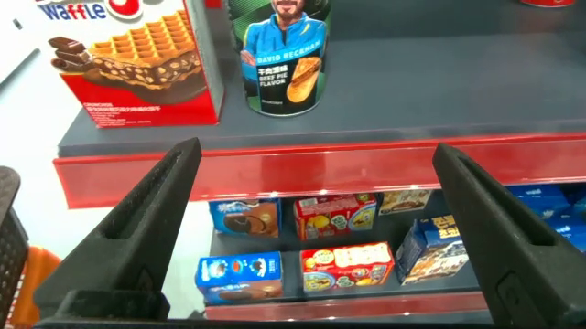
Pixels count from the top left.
Q1. quick q: point [110, 164] farther from cam than point [265, 222]? Answer yes or no.
A1. No

Q2. What's the range from the camera to point [84, 49]?
A2. 181 millimeters

Q3. How far does the camera sit from point [562, 48]?
A3. 289 millimeters

Q4. Measured from the camera, is point [564, 259] farther than point [540, 125]? Answer yes or no.
A4. No

Q5. Tell me the distance between the camera and point [323, 92].
A5. 252 millimeters

